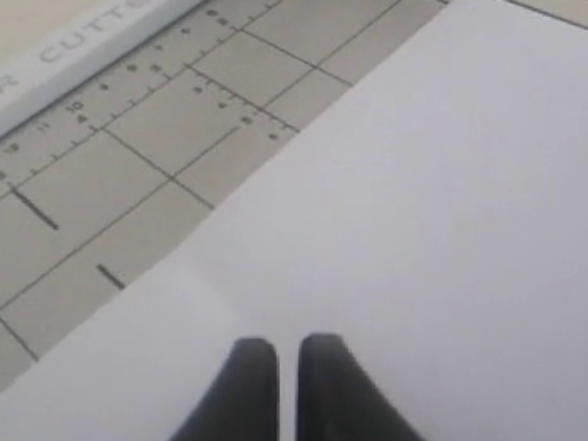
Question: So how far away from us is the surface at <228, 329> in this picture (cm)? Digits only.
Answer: 16.8

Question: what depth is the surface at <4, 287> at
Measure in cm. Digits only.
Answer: 18.5

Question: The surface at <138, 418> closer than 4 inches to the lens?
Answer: Nope.

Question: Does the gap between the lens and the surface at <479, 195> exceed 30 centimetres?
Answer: Nope.

